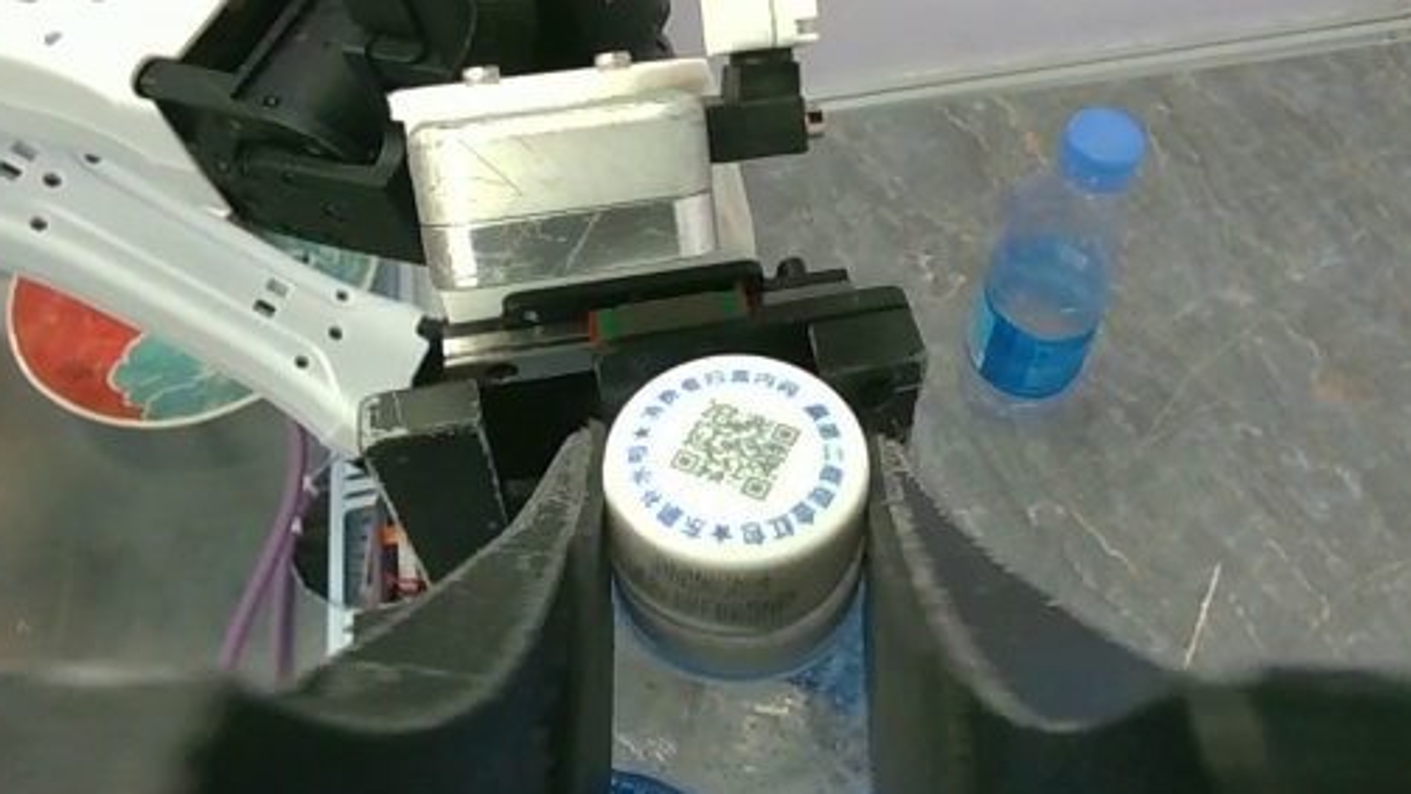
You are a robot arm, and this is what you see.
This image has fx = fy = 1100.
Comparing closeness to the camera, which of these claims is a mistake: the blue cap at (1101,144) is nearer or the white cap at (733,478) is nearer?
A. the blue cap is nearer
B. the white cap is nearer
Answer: A.
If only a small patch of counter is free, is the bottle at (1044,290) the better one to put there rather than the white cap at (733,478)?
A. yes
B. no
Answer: B.
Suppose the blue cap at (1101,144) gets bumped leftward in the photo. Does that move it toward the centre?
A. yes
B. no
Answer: A.
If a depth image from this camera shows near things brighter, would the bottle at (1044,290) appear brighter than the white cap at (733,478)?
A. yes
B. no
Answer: B.
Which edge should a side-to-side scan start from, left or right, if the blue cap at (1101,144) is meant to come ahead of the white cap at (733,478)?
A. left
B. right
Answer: B.
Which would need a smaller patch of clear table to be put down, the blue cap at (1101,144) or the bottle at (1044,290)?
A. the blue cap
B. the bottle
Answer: A.
